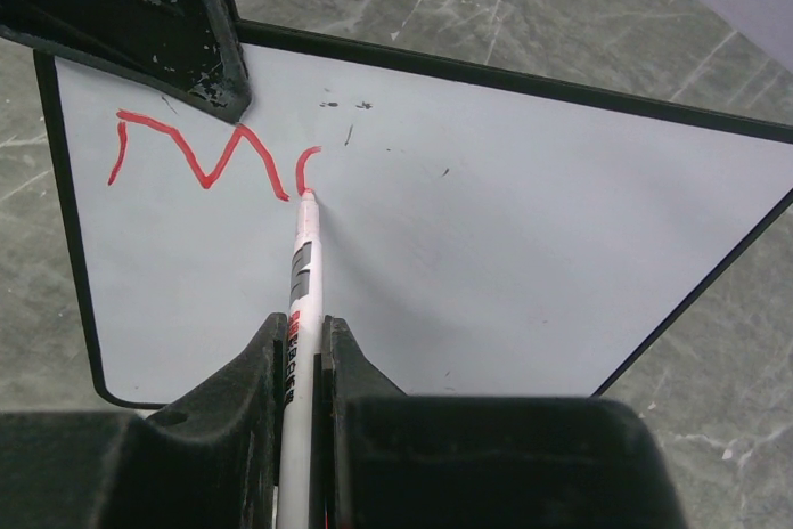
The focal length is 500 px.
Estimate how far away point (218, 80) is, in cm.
15.2
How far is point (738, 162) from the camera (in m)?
0.195
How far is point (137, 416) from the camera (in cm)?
4.3
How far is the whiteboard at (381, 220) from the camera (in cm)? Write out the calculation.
True size ≈ 29.0 cm
Edge pixels: (78, 226), (767, 213)
Apparent size = √((767 - 78)² + (226 - 213)²) = 689 px
Distance = focal length · true size / apparent size = 500 · 29.0 / 689 = 21.0 cm
